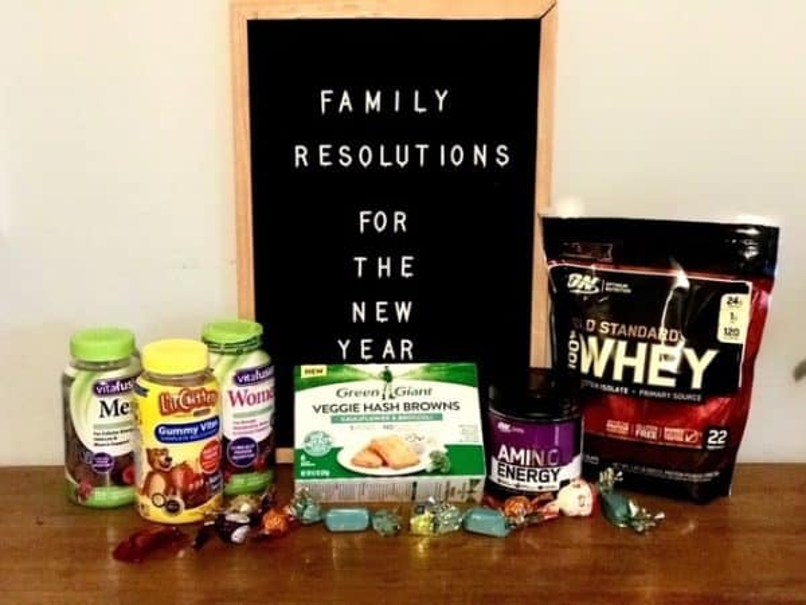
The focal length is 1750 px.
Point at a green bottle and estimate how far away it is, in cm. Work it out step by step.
Location: (100, 417)
Edges: (98, 507), (101, 328)
Apparent size = √((101 - 98)² + (507 - 328)²) = 179 px
True size ≈ 17.8 cm
Depth = focal length × true size / apparent size = 1750 × 17.8 / 179 = 174.0 cm
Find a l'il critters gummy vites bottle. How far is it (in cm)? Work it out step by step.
Location: (176, 433)
Edges: (175, 339), (179, 522)
Apparent size = √((179 - 175)² + (522 - 339)²) = 183 px
True size ≈ 17.8 cm
Depth = focal length × true size / apparent size = 1750 × 17.8 / 183 = 170.2 cm
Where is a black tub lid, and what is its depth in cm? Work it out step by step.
Location: (536, 397)
Edges: (489, 398), (575, 395)
Apparent size = √((575 - 489)² + (398 - 395)²) = 86 px
True size ≈ 8.7 cm
Depth = focal length × true size / apparent size = 1750 × 8.7 / 86 = 177.0 cm
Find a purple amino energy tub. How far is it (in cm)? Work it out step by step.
Location: (533, 437)
Edges: (523, 494), (546, 369)
Apparent size = √((546 - 523)² + (494 - 369)²) = 127 px
True size ≈ 12.8 cm
Depth = focal length × true size / apparent size = 1750 × 12.8 / 127 = 176.4 cm
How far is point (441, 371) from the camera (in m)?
1.824
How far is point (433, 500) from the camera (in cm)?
177.0
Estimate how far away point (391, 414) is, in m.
1.794
